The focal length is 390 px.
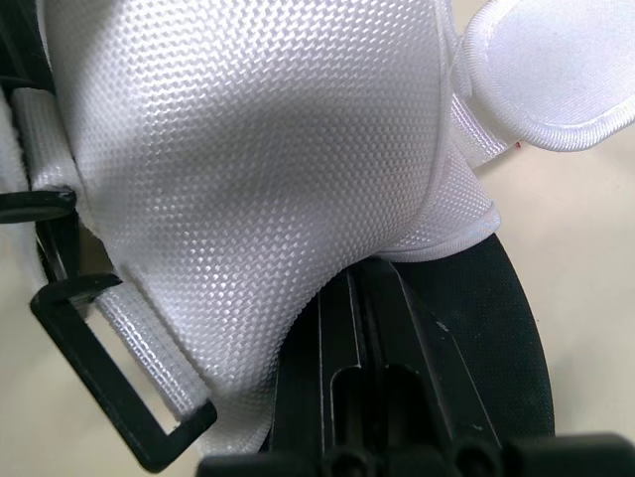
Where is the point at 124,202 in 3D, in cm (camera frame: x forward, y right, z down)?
(6.9, -3.5, -0.7)

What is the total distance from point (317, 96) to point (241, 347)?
44 mm

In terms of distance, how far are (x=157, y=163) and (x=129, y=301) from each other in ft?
0.082

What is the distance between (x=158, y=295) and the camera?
0.071 m

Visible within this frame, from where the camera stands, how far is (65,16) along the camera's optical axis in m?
0.067

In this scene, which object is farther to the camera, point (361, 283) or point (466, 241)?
point (466, 241)

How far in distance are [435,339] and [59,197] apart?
0.072 m

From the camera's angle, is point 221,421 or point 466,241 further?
point 466,241

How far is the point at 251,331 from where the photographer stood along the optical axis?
66mm

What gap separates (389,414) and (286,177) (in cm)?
4.1

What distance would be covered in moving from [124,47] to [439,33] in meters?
0.056

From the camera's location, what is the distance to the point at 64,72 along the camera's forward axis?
70 mm

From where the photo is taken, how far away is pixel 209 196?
63 mm

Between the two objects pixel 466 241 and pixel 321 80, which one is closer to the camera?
pixel 321 80

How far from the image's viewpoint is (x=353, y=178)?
6.7 cm

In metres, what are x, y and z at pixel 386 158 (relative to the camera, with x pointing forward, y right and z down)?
(0.070, 0.012, -0.015)

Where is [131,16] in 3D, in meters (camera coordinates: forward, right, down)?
(0.061, -0.030, -0.035)

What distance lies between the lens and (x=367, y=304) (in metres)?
0.067

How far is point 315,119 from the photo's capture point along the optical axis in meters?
0.062

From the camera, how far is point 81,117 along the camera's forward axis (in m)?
0.070
